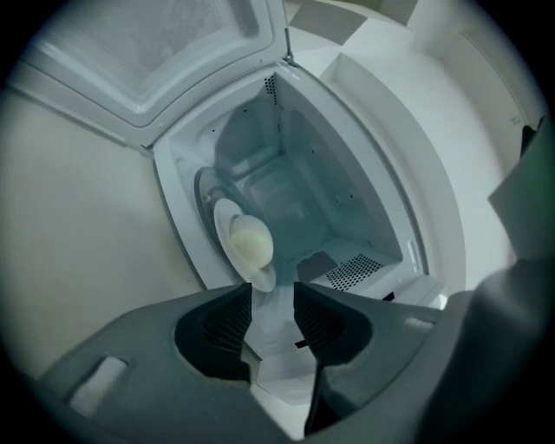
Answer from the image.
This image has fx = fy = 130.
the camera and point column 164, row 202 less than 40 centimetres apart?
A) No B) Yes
B
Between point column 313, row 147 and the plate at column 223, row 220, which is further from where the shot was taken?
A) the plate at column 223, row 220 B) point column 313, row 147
B
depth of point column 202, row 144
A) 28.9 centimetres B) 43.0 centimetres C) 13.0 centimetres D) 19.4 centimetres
D
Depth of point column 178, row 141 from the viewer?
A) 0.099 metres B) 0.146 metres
B
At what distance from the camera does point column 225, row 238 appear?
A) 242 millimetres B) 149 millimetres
B
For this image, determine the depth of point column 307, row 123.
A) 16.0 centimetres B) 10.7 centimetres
A
